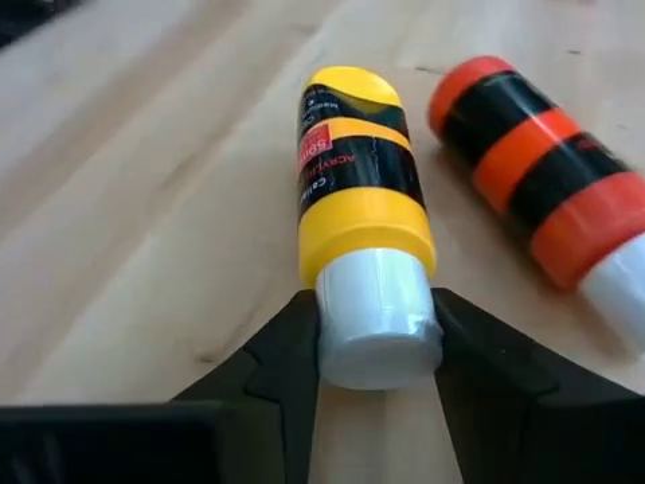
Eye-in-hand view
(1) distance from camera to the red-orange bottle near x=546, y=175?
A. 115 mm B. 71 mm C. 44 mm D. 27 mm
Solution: A
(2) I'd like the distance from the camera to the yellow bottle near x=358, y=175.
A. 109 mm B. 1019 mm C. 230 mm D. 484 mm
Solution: A
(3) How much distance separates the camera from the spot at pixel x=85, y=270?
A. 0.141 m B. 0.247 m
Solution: A
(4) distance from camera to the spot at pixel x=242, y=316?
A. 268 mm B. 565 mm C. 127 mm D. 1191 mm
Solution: C
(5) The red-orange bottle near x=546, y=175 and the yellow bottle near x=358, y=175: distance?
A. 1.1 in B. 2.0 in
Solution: B
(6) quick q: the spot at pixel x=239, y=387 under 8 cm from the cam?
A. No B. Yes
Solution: B
